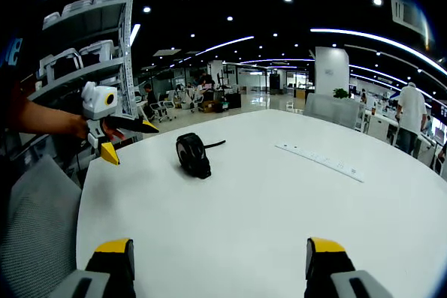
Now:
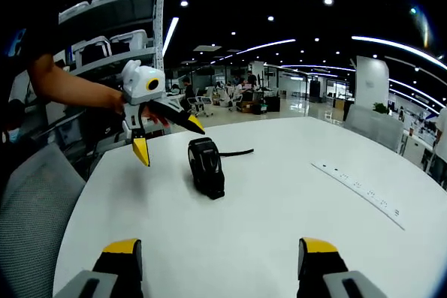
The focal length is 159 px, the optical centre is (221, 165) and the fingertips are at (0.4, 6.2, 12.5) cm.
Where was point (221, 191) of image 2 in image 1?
[209, 171]
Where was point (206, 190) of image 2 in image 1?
[197, 173]
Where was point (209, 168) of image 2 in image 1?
[198, 154]
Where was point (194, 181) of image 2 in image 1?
[184, 169]
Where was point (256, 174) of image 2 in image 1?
[232, 162]
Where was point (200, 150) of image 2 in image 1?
[189, 142]
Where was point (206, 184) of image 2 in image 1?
[196, 168]
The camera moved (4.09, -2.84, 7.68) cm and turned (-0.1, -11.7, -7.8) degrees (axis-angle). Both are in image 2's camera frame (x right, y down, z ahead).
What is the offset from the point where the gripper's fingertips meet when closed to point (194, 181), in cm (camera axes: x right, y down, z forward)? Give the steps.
In image 1: (184, 169)
Lens distortion: small
Corrected for the turn = (184, 169) rotated by (0.1, 11.7, 7.8) degrees = (217, 166)
Disparity in x = 217 − 194 = 23 px
Pixels from centre = 217 − 221 = -4 px
Depth = (focal length × move right − pixels from centre × move ahead) ÷ disparity = (159 × 4.09 − (-4) × 7.68) ÷ 23 = (650.31 − (-30.72)) ÷ 23 = 681.03 ÷ 23 = 29.6 cm
Right of the camera = (x − centre x) × depth ÷ focal length = (194 − 221) × 29.6 ÷ 159 = -5.0 cm
Down from the camera = (y − centre y) × depth ÷ focal length = (181 − 165) × 29.6 ÷ 159 = 3.0 cm
Offset = (right, down, depth) − fingertips = (-5.0, 3.0, 29.6) − (0.4, 6.2, 12.5) = (-5.4, -3.2, 17.1) cm
Would the fingertips close on that exact spot? no
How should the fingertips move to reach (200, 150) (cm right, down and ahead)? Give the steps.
In image 1: (189, 142)
Lens distortion: small
Corrected for the turn = (189, 142) rotated by (0.1, 11.7, 7.8) degrees = (225, 140)
Disparity in x = 225 − 200 = 25 px
Pixels from centre = 225 − 221 = 4 px
Depth = (focal length × move right − pixels from centre × move ahead) ÷ disparity = (159 × 4.09 − 4 × 7.68) ÷ 25 = (650.31 − 30.72) ÷ 25 = 619.59 ÷ 25 = 24.8 cm
Right of the camera = (x − centre x) × depth ÷ focal length = (200 − 221) × 24.8 ÷ 159 = -3.3 cm
Down from the camera = (y − centre y) × depth ÷ focal length = (150 − 165) × 24.8 ÷ 159 = -2.3 cm
Offset = (right, down, depth) − fingertips = (-3.3, -2.3, 24.8) − (0.4, 6.2, 12.5) = (-3.7, -8.5, 12.3) cm
Would the fingertips close on that exact spot? no
